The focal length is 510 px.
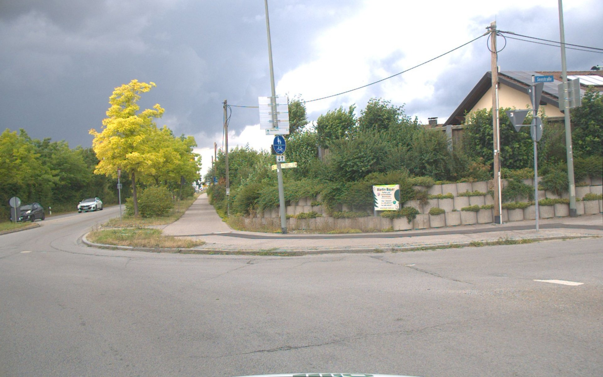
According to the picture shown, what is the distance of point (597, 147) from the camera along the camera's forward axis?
1597 centimetres

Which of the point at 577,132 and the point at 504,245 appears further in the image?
the point at 577,132

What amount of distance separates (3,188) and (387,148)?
1760 inches

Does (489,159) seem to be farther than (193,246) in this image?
Yes

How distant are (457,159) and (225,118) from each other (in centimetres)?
1696

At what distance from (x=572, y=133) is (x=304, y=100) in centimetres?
1185

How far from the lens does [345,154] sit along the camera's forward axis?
53.7ft

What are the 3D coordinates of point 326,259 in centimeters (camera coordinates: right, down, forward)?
(44, 152, 1096)

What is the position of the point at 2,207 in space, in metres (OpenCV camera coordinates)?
(-26.77, 1.84, 44.74)

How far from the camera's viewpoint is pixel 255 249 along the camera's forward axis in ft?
42.0

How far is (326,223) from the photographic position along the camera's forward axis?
1692 cm

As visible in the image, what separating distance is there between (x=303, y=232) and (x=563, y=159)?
8.82 m

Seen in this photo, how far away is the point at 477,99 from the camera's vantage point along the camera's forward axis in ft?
123

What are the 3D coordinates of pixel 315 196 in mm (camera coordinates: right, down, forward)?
(329, 379, 17941)

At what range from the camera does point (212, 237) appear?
16011 mm

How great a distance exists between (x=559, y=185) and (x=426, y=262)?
25.9 feet

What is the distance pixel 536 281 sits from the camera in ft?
23.9

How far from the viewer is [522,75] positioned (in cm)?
3343

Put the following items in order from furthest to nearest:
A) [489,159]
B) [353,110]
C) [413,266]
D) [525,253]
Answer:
[353,110], [489,159], [525,253], [413,266]

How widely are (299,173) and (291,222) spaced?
3396mm

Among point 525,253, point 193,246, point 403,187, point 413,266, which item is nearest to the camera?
point 413,266

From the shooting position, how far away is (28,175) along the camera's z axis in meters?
44.9

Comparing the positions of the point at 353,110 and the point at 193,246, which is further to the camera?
the point at 353,110
